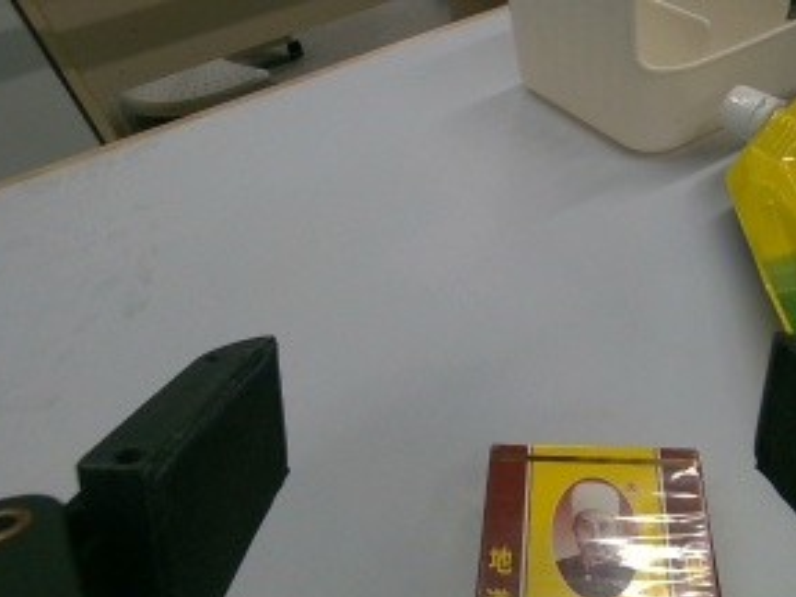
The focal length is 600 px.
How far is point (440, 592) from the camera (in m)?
0.173
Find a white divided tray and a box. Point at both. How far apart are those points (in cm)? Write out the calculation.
White divided tray: at (637, 62), depth ~ 27.0 cm
Box: at (598, 576), depth ~ 14.7 cm
Offset across the image ~ 18.8 cm
Depth offset = 27.0 - 14.7 = 12.3 cm
Total distance = sqrt(offset across the image**2 + depth offset**2) = sqrt(18.8**2 + 12.3**2) = 22.5 cm
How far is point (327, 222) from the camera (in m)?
0.307
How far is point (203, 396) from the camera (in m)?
0.077
